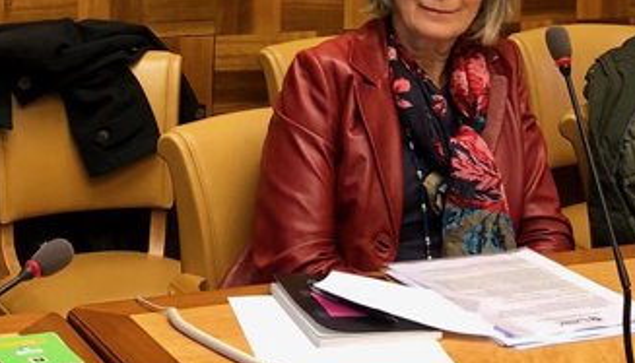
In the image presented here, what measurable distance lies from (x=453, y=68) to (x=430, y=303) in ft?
3.07

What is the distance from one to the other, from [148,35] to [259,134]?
949 millimetres

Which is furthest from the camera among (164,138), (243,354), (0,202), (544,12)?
(544,12)

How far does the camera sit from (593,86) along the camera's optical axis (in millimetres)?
3669

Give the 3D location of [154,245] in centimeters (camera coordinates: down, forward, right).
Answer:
(16, 386, -42)

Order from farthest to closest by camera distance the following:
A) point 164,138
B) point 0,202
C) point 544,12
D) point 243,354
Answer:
point 544,12 → point 0,202 → point 164,138 → point 243,354

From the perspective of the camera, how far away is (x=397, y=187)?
2911mm

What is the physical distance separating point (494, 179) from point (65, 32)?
1.28m

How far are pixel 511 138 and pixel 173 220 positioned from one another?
120 cm

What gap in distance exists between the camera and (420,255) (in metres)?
2.95

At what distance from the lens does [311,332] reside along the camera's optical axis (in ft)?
6.91

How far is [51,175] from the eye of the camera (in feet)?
12.1

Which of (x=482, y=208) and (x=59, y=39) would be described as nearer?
(x=482, y=208)

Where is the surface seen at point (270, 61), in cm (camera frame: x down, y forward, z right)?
(-30, 374, -12)

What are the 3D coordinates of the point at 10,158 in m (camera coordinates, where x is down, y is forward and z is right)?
(-0.06, 3.62, -0.74)

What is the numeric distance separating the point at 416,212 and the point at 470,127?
21 cm

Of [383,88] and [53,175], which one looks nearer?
[383,88]

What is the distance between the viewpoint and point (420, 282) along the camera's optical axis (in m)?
2.36

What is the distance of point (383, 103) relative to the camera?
293cm

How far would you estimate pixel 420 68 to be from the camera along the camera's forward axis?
3.05 metres

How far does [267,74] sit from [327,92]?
2.89ft

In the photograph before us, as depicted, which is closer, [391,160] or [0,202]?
[391,160]

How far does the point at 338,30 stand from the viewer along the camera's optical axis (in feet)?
14.1
